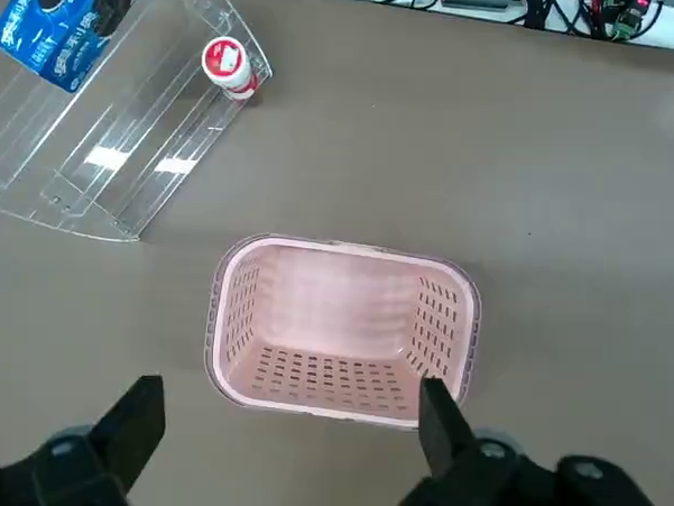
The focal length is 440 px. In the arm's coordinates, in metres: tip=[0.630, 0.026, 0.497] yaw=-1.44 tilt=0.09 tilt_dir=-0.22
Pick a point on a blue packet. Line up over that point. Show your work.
Blue packet: pixel (63, 29)
Where the gripper would land: (306, 263)
Offset right in the picture ≈ -0.211 m
Offset up in the picture ≈ 0.231 m
Picture right, in the arm's axes = (cos(yaw), sin(yaw)) = (cos(-1.44), sin(-1.44)) = (0.130, -0.991)
Picture up, in the arm's axes = (-sin(yaw), cos(yaw)) = (0.991, 0.130)
Move = offset right * picture right + offset up * picture up = -0.211 * (0.130, -0.991) + 0.231 * (0.991, 0.130) = (0.201, 0.239) m
New position = tip + move = (0.630, 0.026) + (0.201, 0.239) = (0.831, 0.265) m
Distance to move = sqrt(0.201^2 + 0.239^2) = 0.312 m
Already lined up (within 0.02 m)? 0.312 >= 0.02, so no
